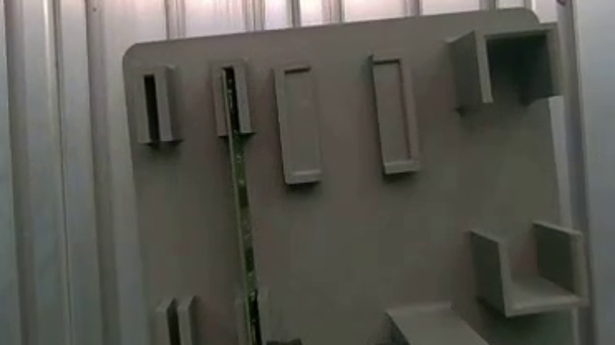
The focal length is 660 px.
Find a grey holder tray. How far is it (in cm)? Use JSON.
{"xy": [385, 143], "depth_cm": 31.3}
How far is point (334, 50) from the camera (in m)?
0.322
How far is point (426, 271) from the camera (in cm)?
32.1
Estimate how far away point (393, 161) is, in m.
0.312
